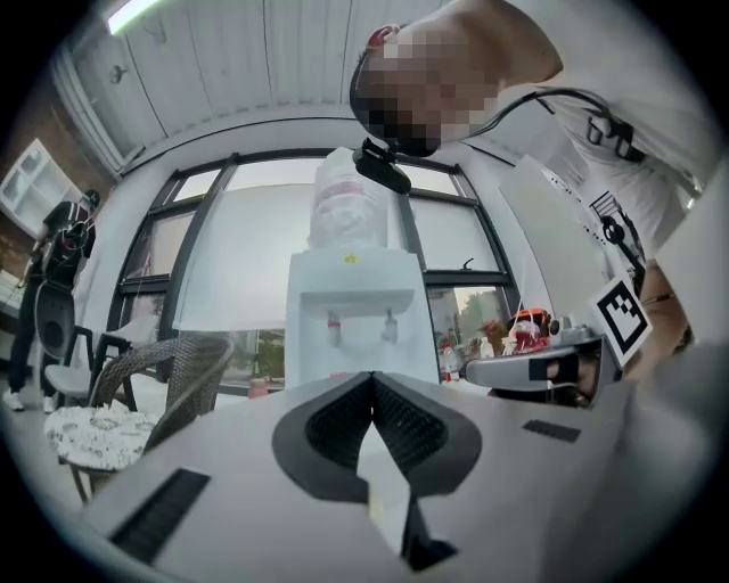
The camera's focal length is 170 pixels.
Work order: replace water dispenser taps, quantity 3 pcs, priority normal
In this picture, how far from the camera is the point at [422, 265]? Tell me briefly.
Somewhere near 1.13 metres.
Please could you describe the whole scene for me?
This is a fisheye view of a room with a white water dispenser standing in front of large dark-framed windows. A person in a white top leans in from the right, near a cluttered surface and a black-and-white square marker, while another person in dark clothes stands on the left near some chairs. A black gripper is in the foreground.
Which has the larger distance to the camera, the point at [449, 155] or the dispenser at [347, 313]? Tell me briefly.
It's the point at [449, 155].
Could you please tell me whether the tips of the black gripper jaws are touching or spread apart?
The tips of the gripper jaws are touching.
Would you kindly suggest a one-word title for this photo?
Indoors
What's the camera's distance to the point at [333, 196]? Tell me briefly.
Around 0.49 metres.
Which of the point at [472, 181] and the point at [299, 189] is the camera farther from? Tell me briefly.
The point at [472, 181] is the farther one.
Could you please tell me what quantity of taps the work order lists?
3 pcs
